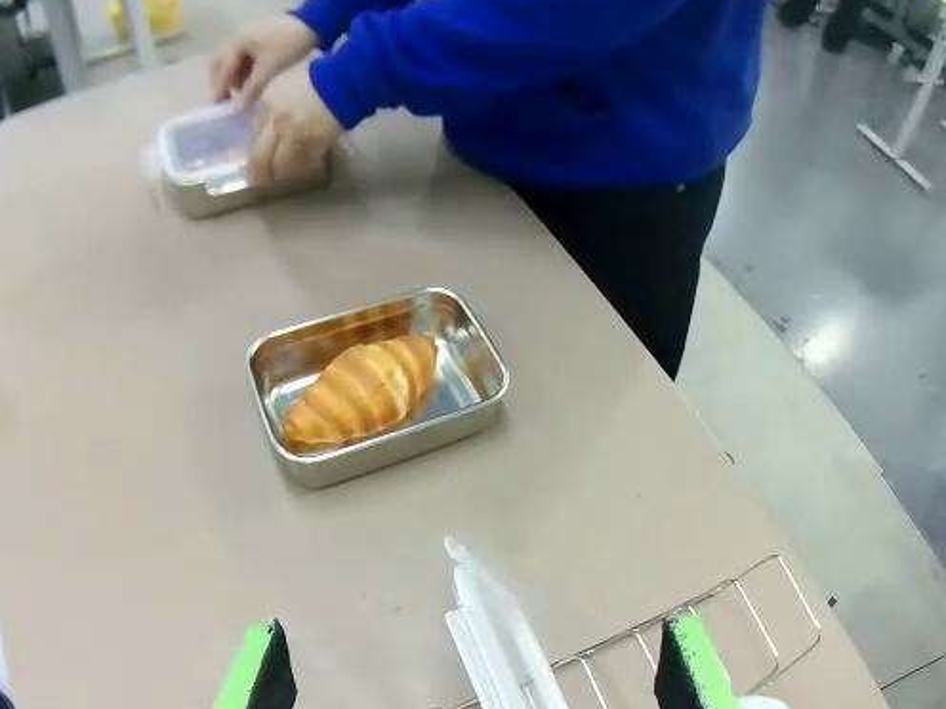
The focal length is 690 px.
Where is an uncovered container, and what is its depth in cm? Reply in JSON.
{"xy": [288, 357], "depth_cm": 55.2}
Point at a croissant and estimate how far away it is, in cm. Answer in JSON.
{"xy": [378, 382], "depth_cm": 52.8}
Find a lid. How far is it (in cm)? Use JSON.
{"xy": [201, 143], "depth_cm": 72.6}
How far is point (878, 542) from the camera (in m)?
1.46
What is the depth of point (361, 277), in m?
0.65
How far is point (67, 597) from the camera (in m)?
0.46
